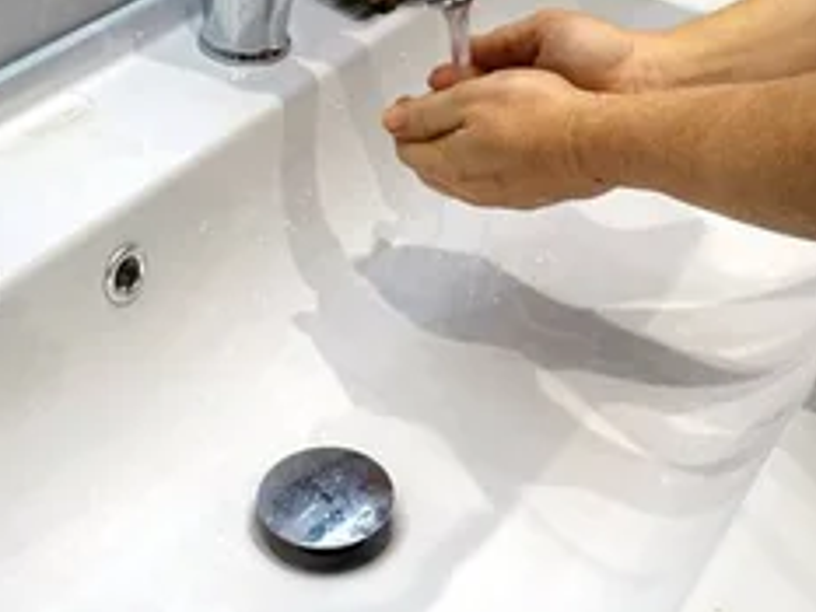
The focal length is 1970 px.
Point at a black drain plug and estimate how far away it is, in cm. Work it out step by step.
Location: (327, 508)
Edges: (257, 515), (390, 505)
Apparent span = √((390 - 257)² + (515 - 505)²) = 133 px
True span ≈ 6.7 cm
Distance = focal length × true span / apparent span = 1970 × 6.7 / 133 = 99.2 cm
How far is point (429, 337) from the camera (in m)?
1.113
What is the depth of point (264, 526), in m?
0.986
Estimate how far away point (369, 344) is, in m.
1.108
